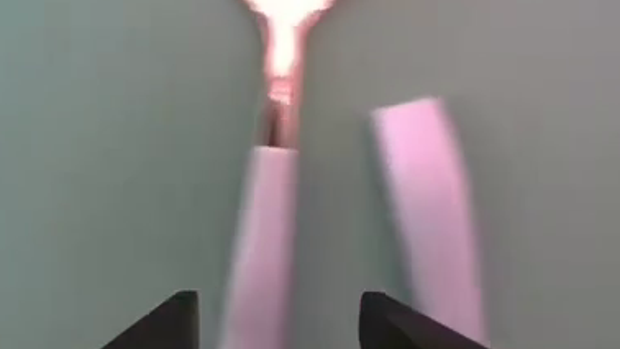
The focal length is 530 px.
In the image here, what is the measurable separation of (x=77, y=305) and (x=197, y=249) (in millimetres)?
31

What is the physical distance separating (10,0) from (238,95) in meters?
0.051

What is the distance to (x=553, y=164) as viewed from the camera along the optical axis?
0.438ft

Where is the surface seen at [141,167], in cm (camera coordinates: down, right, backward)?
(-0.2, -3.7, -11.5)

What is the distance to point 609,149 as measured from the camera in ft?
0.446

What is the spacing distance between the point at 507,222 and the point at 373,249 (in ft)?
0.108

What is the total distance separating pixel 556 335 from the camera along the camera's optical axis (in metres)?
0.139

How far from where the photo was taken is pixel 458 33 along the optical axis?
126 millimetres

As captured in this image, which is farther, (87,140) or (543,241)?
(543,241)

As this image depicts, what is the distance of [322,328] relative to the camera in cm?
12.7

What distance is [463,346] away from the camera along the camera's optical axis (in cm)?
8.1

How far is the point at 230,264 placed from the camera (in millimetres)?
120

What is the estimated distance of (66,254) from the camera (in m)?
0.113

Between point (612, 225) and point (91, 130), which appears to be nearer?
point (91, 130)

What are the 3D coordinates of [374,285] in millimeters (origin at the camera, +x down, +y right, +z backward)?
(27, 15, -128)

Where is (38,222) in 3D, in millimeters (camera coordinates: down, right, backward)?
(10, -60, -111)

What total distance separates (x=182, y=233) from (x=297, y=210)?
27mm

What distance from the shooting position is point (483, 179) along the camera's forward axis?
0.131 metres

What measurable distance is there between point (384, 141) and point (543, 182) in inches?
1.61

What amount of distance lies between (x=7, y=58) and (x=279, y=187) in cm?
6.5
